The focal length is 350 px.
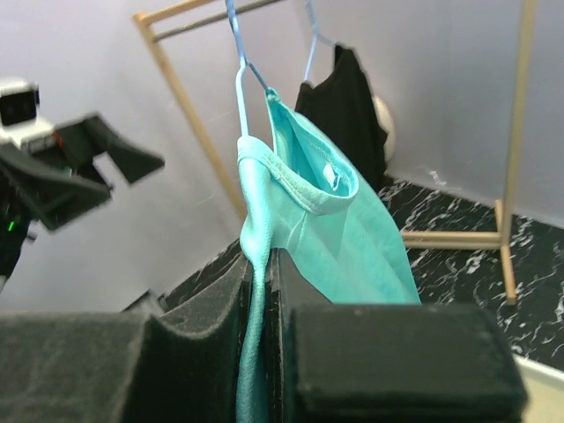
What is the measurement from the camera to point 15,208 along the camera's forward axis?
0.42 meters

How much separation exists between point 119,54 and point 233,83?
0.902 feet

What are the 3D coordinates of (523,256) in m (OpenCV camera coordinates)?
(0.479, 0.083, 0.680)

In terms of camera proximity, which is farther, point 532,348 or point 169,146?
point 169,146

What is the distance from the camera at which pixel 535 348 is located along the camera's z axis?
1.814 ft

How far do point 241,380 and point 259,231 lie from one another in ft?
0.17

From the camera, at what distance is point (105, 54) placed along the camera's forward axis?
70.8cm

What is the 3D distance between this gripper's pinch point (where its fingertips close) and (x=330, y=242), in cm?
4.9

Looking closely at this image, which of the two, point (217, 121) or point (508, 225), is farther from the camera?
point (217, 121)

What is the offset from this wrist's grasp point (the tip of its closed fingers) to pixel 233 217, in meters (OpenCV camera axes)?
(-0.138, -0.010, 0.895)

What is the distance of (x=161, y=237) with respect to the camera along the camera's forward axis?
0.93 m

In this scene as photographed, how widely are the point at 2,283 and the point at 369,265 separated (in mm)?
478

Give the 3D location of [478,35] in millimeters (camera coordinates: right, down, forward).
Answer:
(370, -337, 645)

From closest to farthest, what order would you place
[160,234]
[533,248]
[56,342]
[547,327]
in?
1. [56,342]
2. [547,327]
3. [533,248]
4. [160,234]

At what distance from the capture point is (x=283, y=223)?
0.498ft

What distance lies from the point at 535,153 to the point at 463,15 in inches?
11.99

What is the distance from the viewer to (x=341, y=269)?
19.0 cm

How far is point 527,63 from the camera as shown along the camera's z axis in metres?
0.46

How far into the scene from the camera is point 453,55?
2.300 feet

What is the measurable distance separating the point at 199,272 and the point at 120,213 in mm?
264

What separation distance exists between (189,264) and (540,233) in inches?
34.13

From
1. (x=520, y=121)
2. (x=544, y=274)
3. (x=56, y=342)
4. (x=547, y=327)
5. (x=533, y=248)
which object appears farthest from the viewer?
(x=533, y=248)

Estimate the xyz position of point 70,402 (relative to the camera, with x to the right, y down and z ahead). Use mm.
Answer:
(-18, 16, 29)

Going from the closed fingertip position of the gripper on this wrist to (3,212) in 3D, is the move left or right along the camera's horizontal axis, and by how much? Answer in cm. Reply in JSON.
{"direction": "left", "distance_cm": 32.6}

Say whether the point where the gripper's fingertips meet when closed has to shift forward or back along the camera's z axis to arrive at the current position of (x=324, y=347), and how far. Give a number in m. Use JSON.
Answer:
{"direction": "back", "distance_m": 0.117}

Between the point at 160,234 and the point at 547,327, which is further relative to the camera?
the point at 160,234

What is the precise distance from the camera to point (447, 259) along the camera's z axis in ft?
2.40
